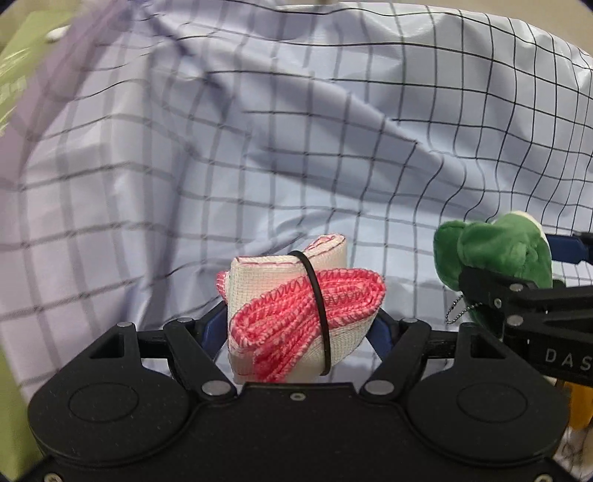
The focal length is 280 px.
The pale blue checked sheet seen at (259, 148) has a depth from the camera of 290 mm.
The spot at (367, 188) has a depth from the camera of 312 mm.
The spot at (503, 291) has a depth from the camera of 103 mm.
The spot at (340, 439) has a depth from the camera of 44 mm.
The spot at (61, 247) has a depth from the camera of 129 mm.
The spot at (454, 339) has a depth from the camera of 83 mm.
